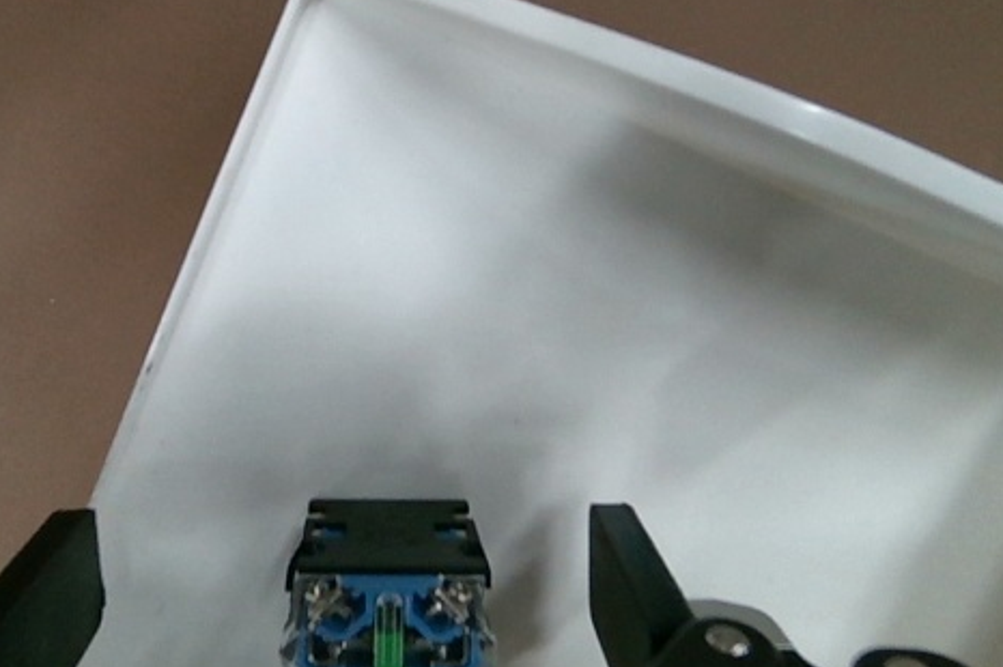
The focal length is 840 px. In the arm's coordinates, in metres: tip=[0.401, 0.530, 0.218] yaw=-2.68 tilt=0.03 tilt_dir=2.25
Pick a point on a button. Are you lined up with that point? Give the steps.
Button: at (388, 612)
Going straight down, the gripper lands at: (344, 519)
Error right in the picture ≈ 0.009 m
Error up in the picture ≈ -0.002 m
Picture right, in the arm's axes = (cos(yaw), sin(yaw)) = (cos(-2.68), sin(-2.68)) = (-0.895, -0.445)
Picture up, in the arm's axes = (-sin(yaw), cos(yaw)) = (0.445, -0.895)
Move = error right · picture right + error up · picture up = 0.009 · (-0.895, -0.445) + (-0.002) · (0.445, -0.895) = (-0.009, -0.002) m
Goal = tip + move = (0.401, 0.530) + (-0.009, -0.002) = (0.392, 0.528) m
Length of the move = √((-0.009)² + (-0.002)²) = 0.009 m
Lined up (within 0.02 m)? 0.009 < 0.02, so yes
